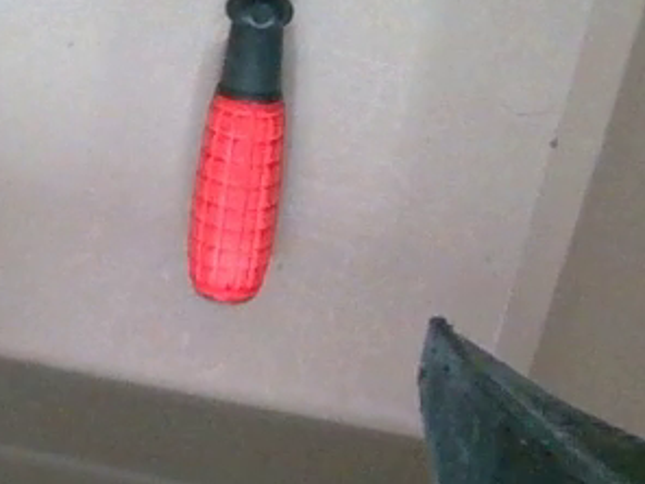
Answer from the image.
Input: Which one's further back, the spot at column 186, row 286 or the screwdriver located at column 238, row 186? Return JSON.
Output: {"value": "spot at column 186, row 286"}
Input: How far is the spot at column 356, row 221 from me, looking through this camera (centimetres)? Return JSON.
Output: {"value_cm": 26.3}
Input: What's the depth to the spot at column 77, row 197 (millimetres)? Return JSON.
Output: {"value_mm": 264}
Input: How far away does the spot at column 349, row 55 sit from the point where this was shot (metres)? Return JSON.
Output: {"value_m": 0.243}
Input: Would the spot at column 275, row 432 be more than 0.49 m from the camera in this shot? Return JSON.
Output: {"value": false}
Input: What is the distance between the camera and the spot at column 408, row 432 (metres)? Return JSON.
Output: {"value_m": 0.294}
